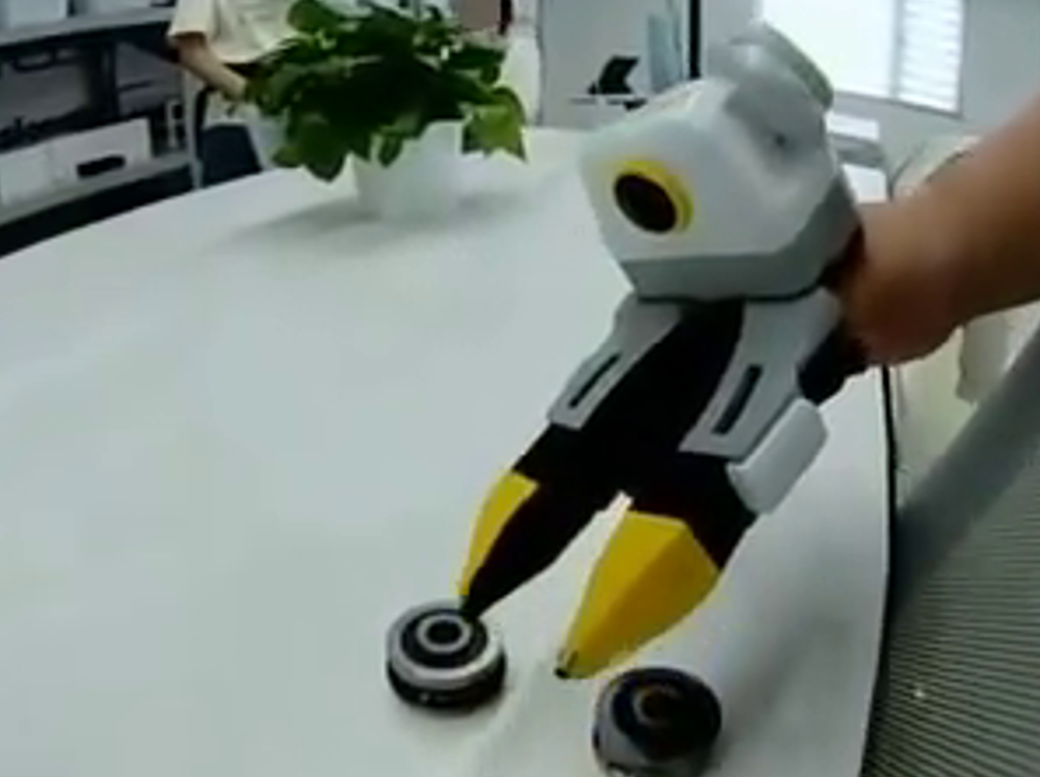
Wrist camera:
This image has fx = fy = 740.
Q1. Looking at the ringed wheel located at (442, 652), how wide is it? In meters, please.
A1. 0.04 m.

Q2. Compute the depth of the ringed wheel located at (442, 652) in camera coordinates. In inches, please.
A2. 10 in.

